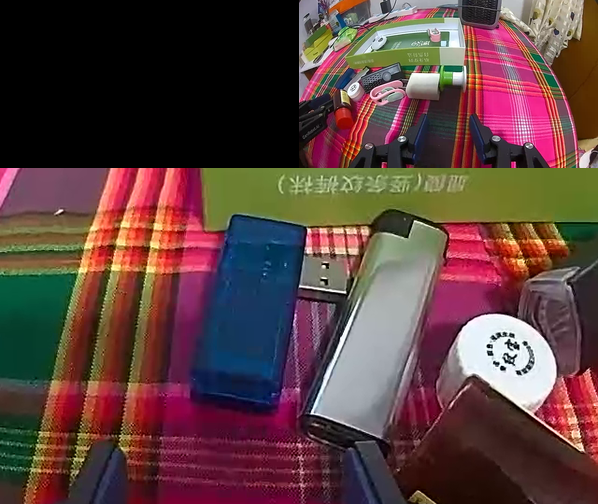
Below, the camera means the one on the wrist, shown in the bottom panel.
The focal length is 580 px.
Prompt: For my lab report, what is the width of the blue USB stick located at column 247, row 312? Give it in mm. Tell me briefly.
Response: roughly 21mm

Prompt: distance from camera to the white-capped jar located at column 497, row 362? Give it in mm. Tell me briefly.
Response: Somewhere near 122mm.

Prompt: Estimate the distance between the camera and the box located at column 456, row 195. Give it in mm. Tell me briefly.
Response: It's about 166mm away.

